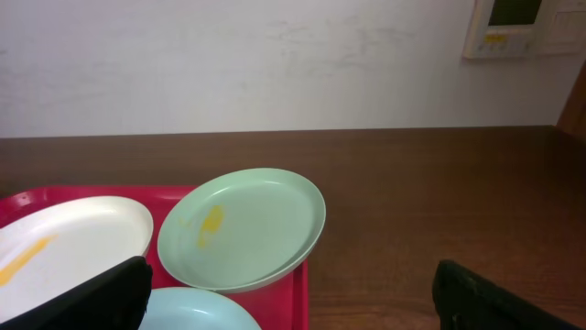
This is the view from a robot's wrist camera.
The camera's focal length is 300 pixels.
**Looking at this frame, how far are the fingertips from the white plate @ (70, 239), in cm?**
36.6

**whats the distance gripper tips -> the blue plate @ (198, 311)
Answer in cm.**
20.2

